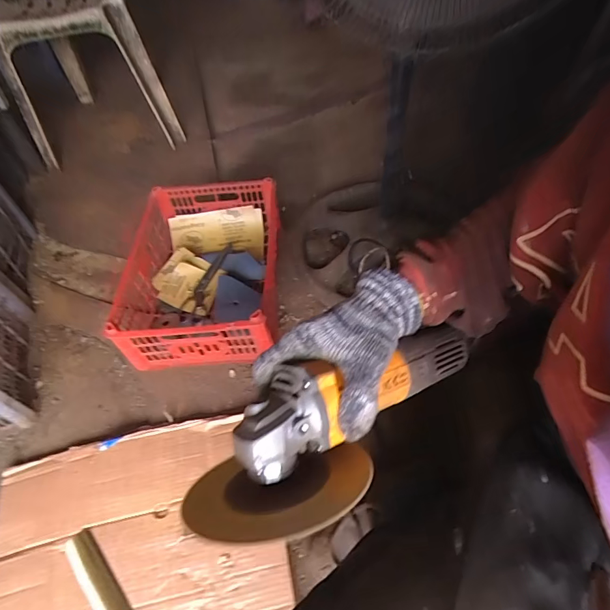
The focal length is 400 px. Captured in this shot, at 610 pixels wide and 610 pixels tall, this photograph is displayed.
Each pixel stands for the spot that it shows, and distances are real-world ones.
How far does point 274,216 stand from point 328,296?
0.25 meters

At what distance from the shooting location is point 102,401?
2.705 feet

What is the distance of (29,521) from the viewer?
682mm

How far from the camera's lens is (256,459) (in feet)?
0.99

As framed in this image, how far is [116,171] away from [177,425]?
938 mm

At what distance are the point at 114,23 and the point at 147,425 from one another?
0.98m

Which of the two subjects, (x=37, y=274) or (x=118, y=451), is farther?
(x=37, y=274)

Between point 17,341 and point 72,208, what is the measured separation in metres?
0.37

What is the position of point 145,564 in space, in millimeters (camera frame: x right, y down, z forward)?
(-251, 409, 638)

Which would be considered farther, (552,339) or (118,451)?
(118,451)

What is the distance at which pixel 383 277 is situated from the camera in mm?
363

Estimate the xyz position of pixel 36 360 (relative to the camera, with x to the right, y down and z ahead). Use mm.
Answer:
(-581, 120, 874)

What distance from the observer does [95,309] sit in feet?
3.10

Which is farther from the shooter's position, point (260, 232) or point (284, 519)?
point (260, 232)

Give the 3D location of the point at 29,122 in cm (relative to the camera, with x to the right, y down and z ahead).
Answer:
(-76.7, -50.6, 112.4)

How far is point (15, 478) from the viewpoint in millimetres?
730

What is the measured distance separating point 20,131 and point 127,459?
0.98 metres

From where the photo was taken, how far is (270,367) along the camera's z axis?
1.175 ft

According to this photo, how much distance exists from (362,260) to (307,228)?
23.4cm

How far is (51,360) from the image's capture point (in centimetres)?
87.7

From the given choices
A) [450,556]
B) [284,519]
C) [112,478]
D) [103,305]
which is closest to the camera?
[284,519]

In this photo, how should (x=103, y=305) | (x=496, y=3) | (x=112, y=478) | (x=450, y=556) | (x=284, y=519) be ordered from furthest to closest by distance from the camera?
(x=103, y=305)
(x=112, y=478)
(x=496, y=3)
(x=450, y=556)
(x=284, y=519)

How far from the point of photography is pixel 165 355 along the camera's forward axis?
0.83 m
